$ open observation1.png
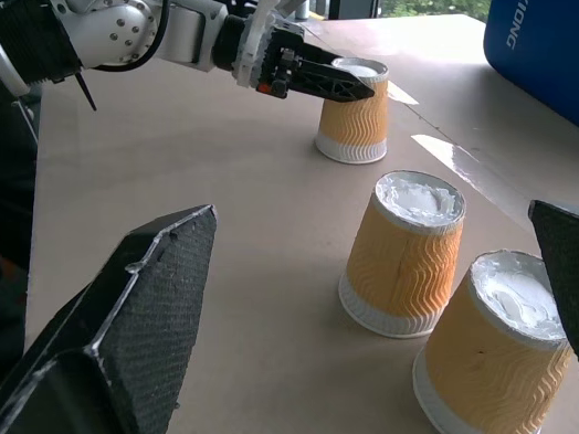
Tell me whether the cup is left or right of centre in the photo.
Right.
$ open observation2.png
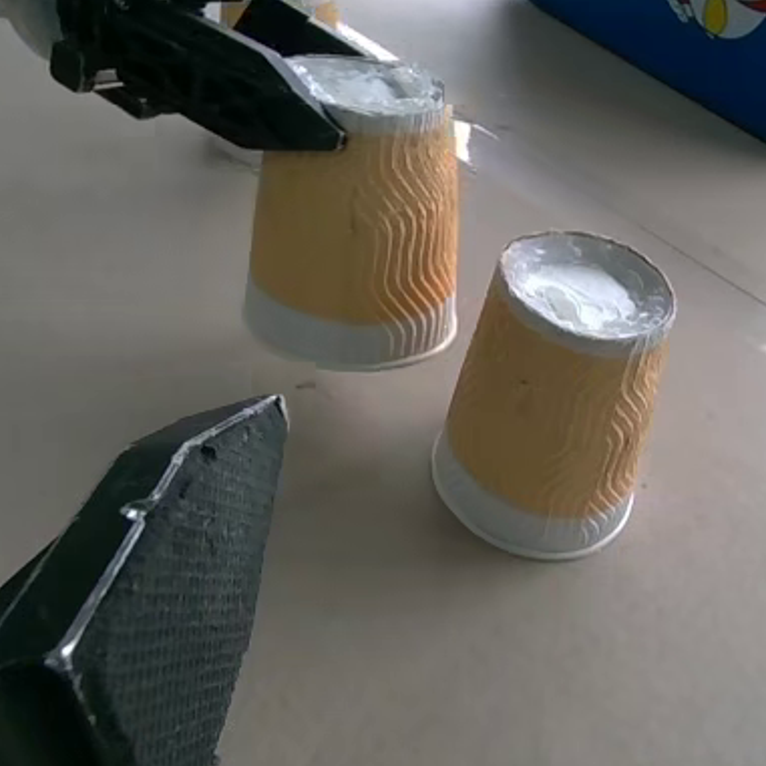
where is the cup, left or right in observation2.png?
Right.
